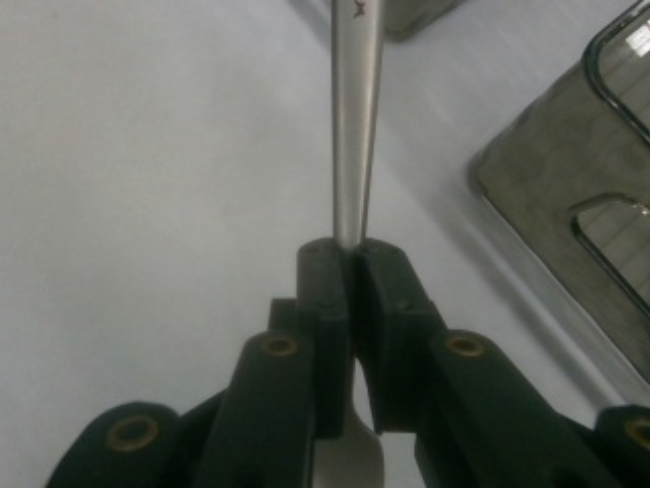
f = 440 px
(1) Given point (533, 112) and point (236, 192), return the one farther from the camera. Return JSON.
Solution: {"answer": "point (236, 192)"}
(2) how far away is the fork @ (356, 123) from the camera in this shot
In millimetres, please. Return JSON.
Solution: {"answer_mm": 85}
(3) Are the camera and point (386, 137) separated by more than 300 mm? Return JSON.
Solution: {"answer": false}
(4) I need to know which is nearer the camera, point (516, 43) or point (541, 212). Return JSON.
Solution: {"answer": "point (541, 212)"}
(5) At what distance from the camera does point (397, 49) appear? In millimetres, please. Return JSON.
Solution: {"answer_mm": 187}
